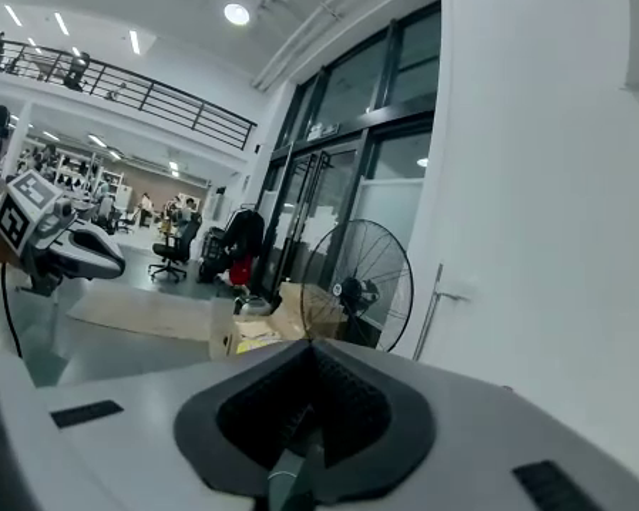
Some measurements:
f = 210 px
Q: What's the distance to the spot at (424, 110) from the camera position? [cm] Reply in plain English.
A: Roughly 147 centimeters.
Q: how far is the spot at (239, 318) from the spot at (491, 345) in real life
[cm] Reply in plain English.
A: They're about 164 centimeters apart.
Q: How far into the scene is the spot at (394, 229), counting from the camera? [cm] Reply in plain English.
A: The depth is 171 centimeters.
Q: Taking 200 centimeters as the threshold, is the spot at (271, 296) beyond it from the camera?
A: yes
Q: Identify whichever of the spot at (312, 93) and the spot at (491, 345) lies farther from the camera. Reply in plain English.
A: The spot at (312, 93) is more distant.
